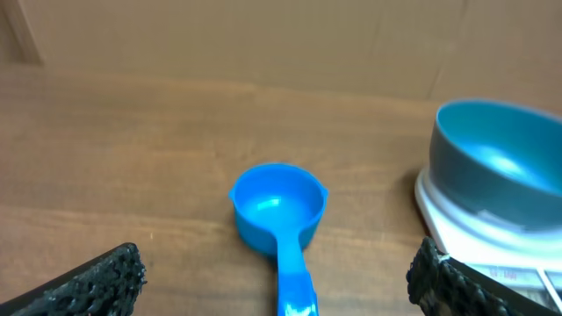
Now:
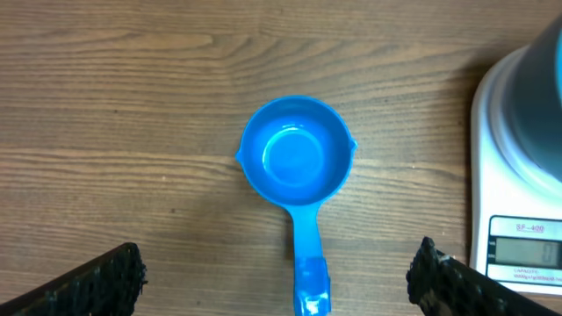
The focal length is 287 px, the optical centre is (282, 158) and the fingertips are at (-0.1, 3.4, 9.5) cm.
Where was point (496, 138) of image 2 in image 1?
[439, 205]
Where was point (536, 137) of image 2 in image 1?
[467, 191]
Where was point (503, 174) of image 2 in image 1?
[457, 231]
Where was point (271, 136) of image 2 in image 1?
[257, 199]
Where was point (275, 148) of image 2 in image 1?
[259, 206]
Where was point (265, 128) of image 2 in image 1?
[252, 189]
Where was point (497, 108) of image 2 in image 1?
[431, 186]
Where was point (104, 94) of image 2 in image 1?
[119, 178]
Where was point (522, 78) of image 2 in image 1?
[436, 158]
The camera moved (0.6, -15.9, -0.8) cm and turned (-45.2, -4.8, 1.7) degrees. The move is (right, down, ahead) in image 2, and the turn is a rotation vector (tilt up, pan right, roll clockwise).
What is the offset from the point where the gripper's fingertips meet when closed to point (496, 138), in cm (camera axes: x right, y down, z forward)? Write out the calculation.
In image 1: (439, 205)
Lens distortion: small
Without the rotation = (439, 205) rotated by (45.2, 4.8, -1.7) degrees = (513, -63)
Disparity in y = -63 - 138 = -201 px
Pixels from centre = -63 - 158 = -221 px
Depth = (focal length * move down - pixels from centre * move ahead) / disparity = (287 * (-15.9) - (-221) * (-0.8)) / (-201) = (-4563.3 - 176.8) / (-201) = -4740.1 / (-201) = 23.6 cm
Right of the camera: about 17.9 cm
Down from the camera: about -1.7 cm
Offset = (right, down, depth) - fingertips = (17.9, -1.7, 23.6) - (-0.1, 3.4, 9.5) = (18.0, -5.1, 14.1) cm
Between the fingers? no
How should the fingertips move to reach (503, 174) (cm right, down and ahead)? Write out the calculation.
In image 1: (457, 231)
Lens distortion: small
Without the rotation = (457, 231) rotated by (45.2, 4.8, -1.7) degrees = (520, -25)
Disparity in y = -25 - 174 = -199 px
Pixels from centre = -25 - 158 = -183 px
Depth = (focal length * move down - pixels from centre * move ahead) / disparity = (287 * (-15.9) - (-183) * (-0.8)) / (-199) = (-4563.3 - 146.4) / (-199) = -4709.7 / (-199) = 23.7 cm
Right of the camera: about 18.6 cm
Down from the camera: about 1.3 cm
Offset = (right, down, depth) - fingertips = (18.6, 1.3, 23.7) - (-0.1, 3.4, 9.5) = (18.7, -2.1, 14.2) cm
Between the fingers? no
